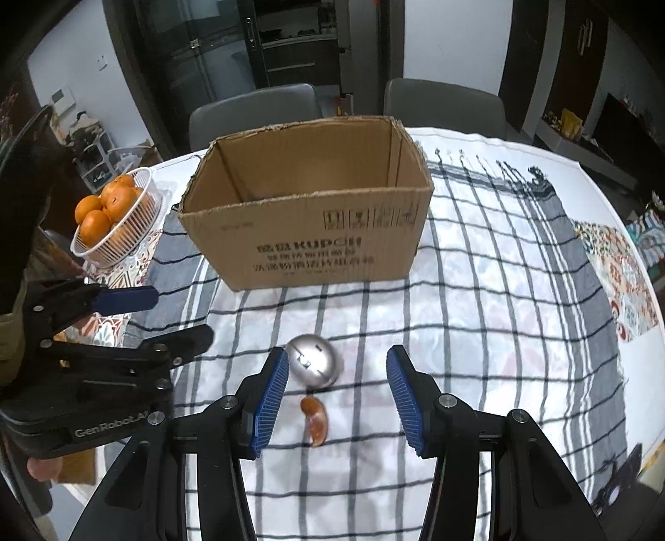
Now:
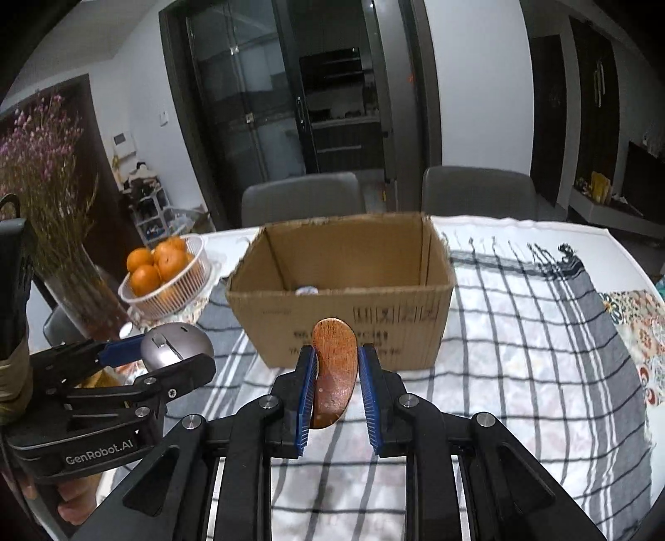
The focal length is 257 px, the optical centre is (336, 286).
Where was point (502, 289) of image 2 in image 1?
[472, 201]
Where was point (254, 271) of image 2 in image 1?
[208, 188]
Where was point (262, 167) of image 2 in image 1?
[210, 91]
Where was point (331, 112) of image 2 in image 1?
[283, 32]
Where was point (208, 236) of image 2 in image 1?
[156, 167]
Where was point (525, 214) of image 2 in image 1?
[493, 133]
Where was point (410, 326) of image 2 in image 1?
[385, 230]
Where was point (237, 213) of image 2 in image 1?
[185, 141]
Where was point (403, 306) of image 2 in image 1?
[379, 207]
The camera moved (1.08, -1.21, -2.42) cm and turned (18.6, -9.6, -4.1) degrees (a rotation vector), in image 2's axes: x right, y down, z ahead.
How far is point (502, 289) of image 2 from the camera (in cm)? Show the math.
In image 1: (472, 201)
Lens distortion: too large to triangulate
Depth by eye ≈ 39.1 cm
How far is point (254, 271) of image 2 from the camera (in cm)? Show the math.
In image 1: (208, 188)
Lens distortion: too large to triangulate
Depth by eye ≈ 32.6 cm
